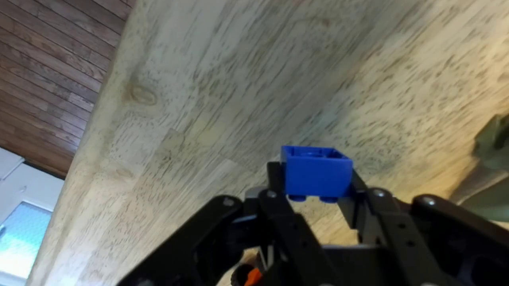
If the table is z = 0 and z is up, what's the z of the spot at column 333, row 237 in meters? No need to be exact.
Its height is 0.00 meters.
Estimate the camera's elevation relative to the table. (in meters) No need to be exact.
It's 0.15 meters up.
